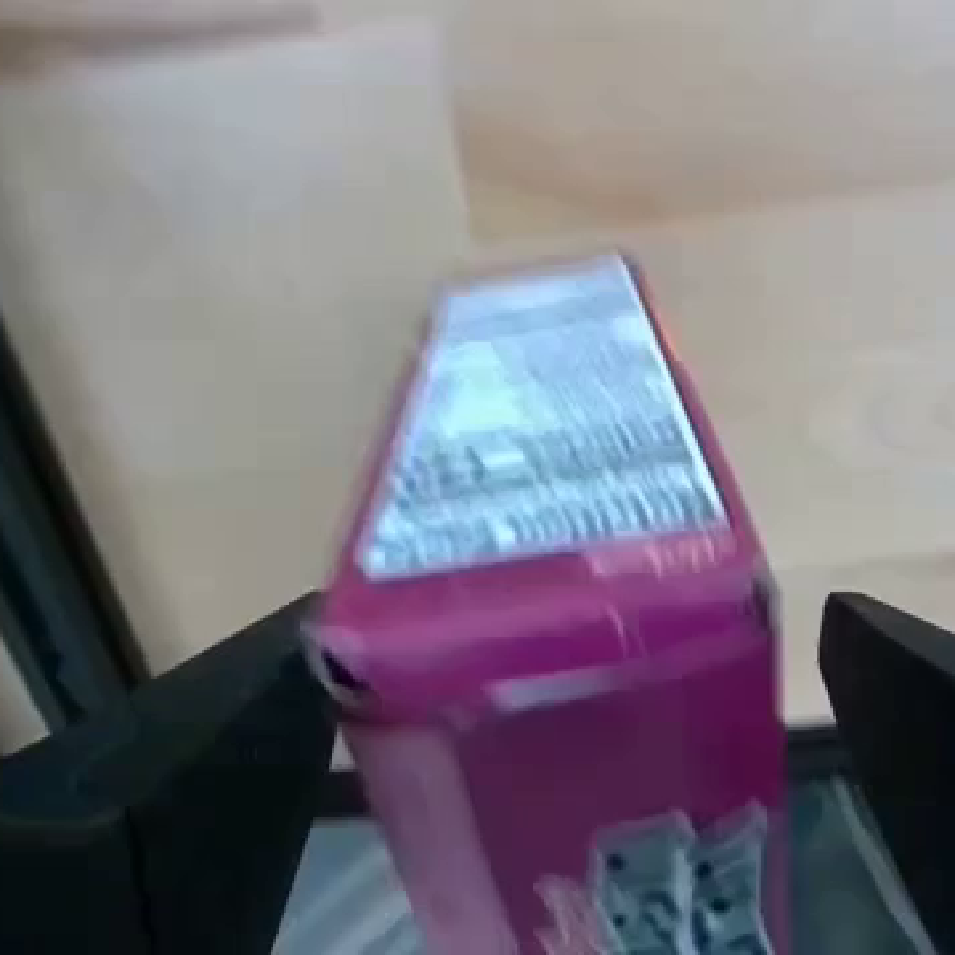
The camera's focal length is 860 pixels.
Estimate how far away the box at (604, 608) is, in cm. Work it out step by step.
Real size ≈ 4.4 cm
Edges: (313, 625), (771, 599)
Apparent size = √((771 - 313)² + (625 - 599)²) = 459 px
Distance = focal length × real size / apparent size = 860 × 4.4 / 459 = 8.2 cm
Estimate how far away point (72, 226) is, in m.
0.187
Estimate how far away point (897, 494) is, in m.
0.220
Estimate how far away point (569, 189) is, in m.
0.184
